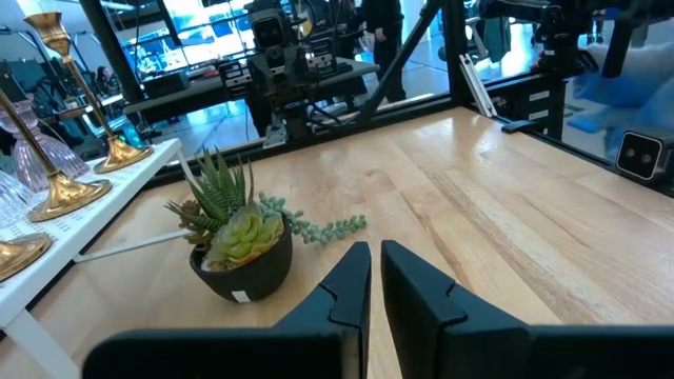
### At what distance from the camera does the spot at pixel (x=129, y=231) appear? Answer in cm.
approx. 56.4 cm

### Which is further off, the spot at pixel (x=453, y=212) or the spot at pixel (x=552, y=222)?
the spot at pixel (x=453, y=212)

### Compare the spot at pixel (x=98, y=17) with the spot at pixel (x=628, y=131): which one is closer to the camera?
the spot at pixel (x=628, y=131)

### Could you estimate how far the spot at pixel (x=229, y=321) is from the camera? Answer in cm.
approx. 32.3 cm

